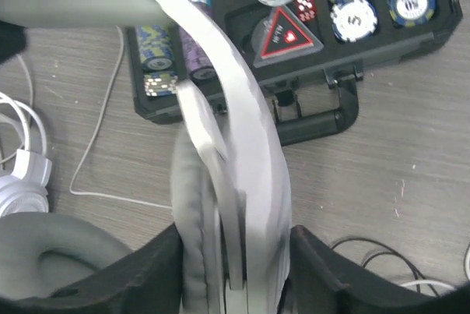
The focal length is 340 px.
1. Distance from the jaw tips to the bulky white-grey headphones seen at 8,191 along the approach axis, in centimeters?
17.0
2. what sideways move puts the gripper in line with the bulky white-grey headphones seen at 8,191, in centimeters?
27.2 left
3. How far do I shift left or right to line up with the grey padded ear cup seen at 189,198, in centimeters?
1.6 left
